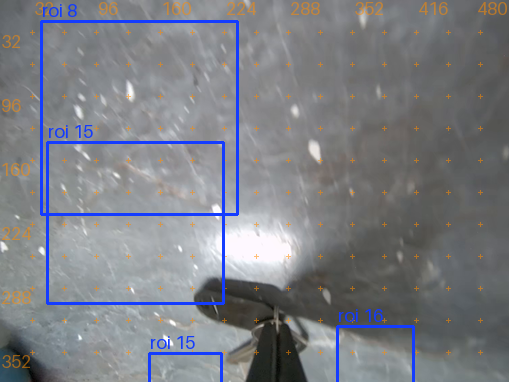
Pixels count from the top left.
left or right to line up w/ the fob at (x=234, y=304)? I'm going with left.
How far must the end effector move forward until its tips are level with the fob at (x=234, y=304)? 0.8 in or so.
